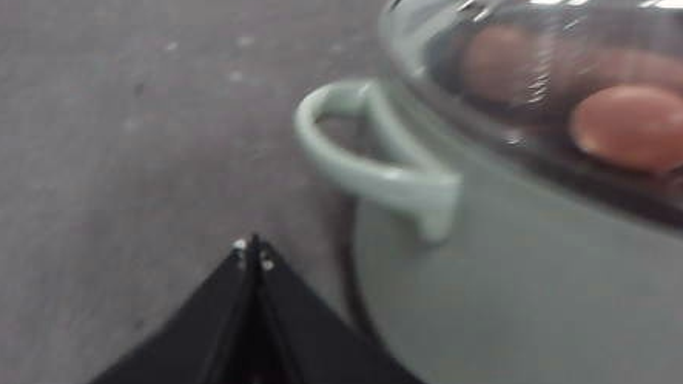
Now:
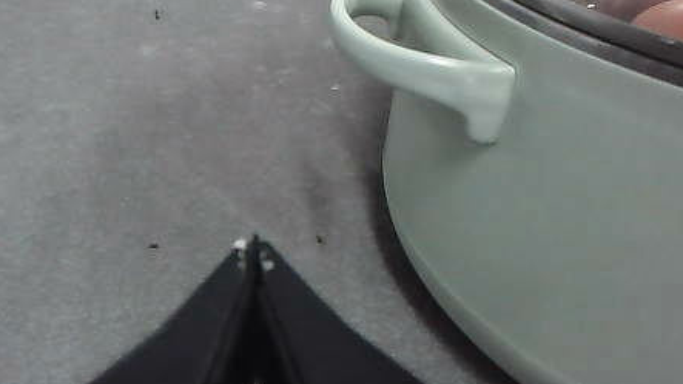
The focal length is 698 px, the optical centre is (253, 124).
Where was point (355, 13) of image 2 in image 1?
[319, 117]
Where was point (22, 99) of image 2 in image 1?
[11, 177]
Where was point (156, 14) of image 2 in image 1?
[139, 88]
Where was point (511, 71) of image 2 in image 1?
[455, 181]
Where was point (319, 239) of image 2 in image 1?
hidden
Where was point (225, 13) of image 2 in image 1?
[205, 86]
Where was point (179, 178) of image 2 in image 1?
[162, 255]
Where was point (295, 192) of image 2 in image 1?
hidden
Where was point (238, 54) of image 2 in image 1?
[217, 129]
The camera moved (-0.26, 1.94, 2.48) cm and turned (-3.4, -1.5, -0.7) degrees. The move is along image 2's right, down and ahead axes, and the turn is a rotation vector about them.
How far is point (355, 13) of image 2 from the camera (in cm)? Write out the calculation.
Same point in image 1: (319, 117)
Lens distortion: small
Without the rotation = (319, 117) rotated by (3.4, 1.5, 0.7) degrees = (338, 76)
Shift in y = 76 - 13 = 63 px
Pixels from centre = 76 - 124 = -48 px
Depth = (focal length * move down - pixels from centre * move ahead) / shift = (698 * 1.94 - (-48) * 2.48) / 63 = (1354.12 - (-119.04)) / 63 = 1473.16 / 63 = 23.4 cm
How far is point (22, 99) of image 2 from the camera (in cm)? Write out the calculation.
Same point in image 1: (11, 177)
Lens distortion: small
Without the rotation = (11, 177) rotated by (3.4, 1.5, 0.7) degrees = (32, 132)
Shift in y = 132 - 99 = 33 px
Pixels from centre = 132 - 124 = 8 px
Depth = (focal length * move down - pixels from centre * move ahead) / shift = (698 * 1.94 - 8 * 2.48) / 33 = (1354.12 - 19.84) / 33 = 1334.28 / 33 = 40.4 cm
